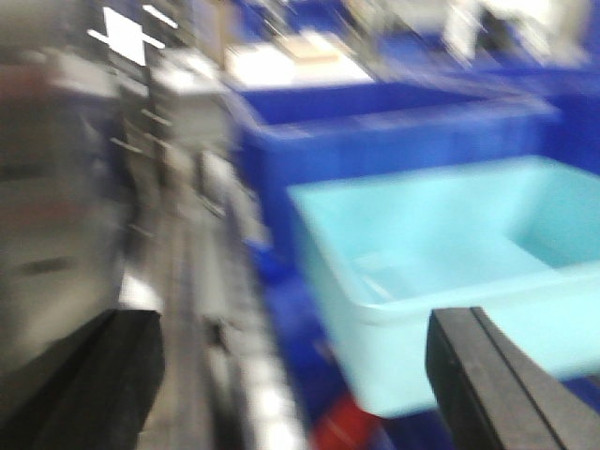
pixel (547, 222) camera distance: 56 centimetres
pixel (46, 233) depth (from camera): 23 centimetres
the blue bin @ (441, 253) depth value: 56 centimetres
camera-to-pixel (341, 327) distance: 37 centimetres
